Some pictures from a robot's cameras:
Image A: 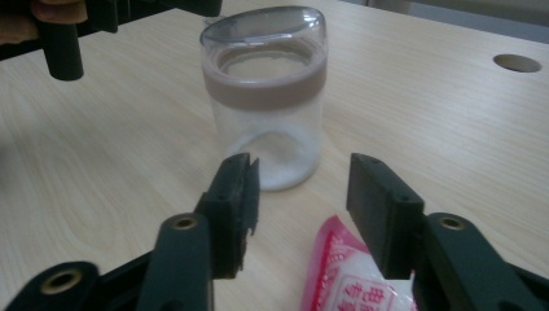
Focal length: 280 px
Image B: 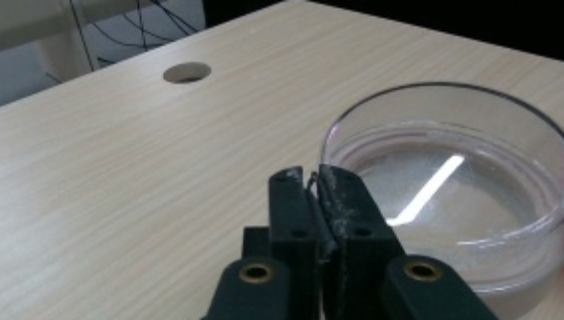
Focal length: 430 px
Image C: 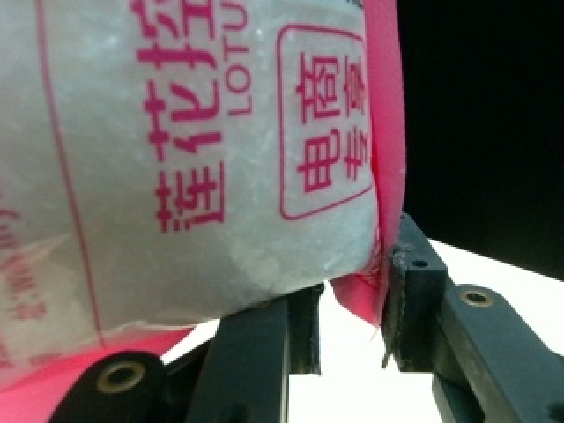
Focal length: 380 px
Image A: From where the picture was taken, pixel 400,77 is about 323 mm away.
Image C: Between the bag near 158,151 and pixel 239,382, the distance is 35 mm.
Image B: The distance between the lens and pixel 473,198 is 150 mm.
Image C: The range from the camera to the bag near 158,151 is 57 mm.
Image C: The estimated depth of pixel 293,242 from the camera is 72 mm.
